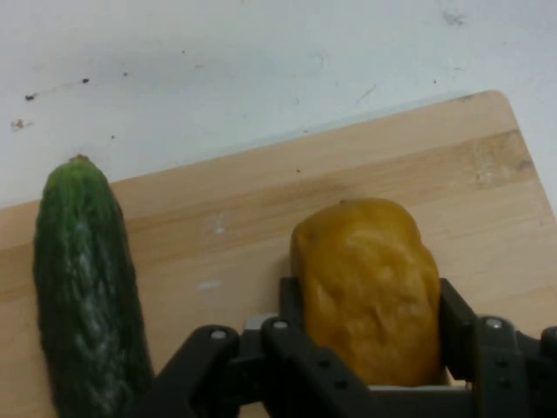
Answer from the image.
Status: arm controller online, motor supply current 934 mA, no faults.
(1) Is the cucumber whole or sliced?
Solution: Whole, not sliced
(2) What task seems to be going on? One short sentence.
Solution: The gripper is grasping a yellow-orange vegetable on a wooden board.
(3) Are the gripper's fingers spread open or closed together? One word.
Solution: Open
(4) The cucumber at (82,288) or the spot at pixel (409,65), which one's closer?
Solution: the cucumber at (82,288)
(5) From where the camera stands, is the spot at pixel (462,52) or the yellow pepper at (365,252) closer?
Solution: the yellow pepper at (365,252)
(6) Need depth of the spot at pixel (187,367) from the camera. Measure in meters.
Solution: approximately 0.12 m
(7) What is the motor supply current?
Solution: 934 mA
(8) Kindly provide the distance between the cucumber at (82,288) and the yellow pepper at (365,252). Measure in meters.
Solution: approximately 0.09 m
